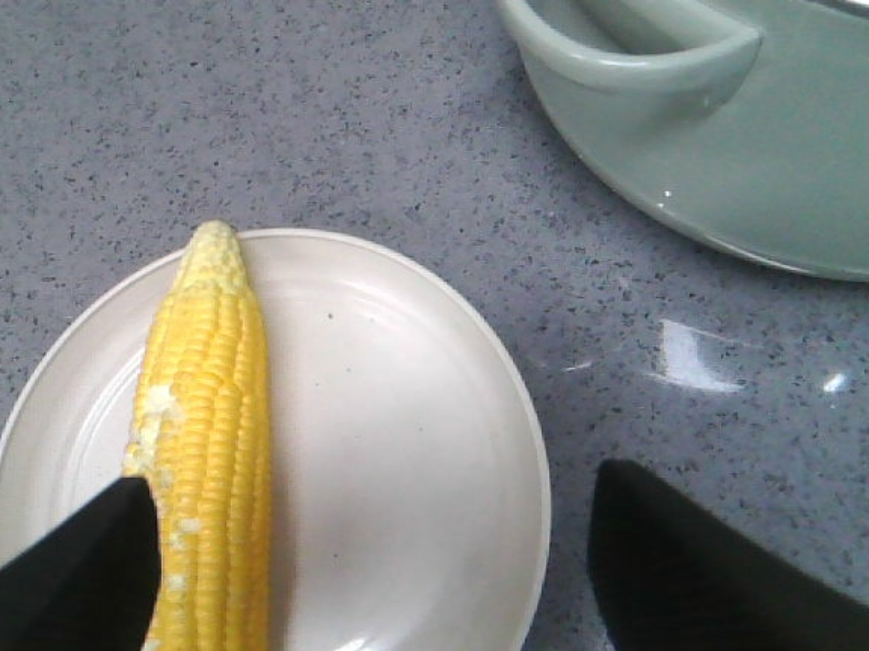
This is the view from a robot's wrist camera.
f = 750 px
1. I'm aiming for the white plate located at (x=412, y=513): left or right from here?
Right.
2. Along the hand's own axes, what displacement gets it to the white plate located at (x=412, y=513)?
Right 1.5 cm, down 8.4 cm, forward 11.9 cm.
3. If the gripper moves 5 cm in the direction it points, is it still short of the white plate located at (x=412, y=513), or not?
Yep.
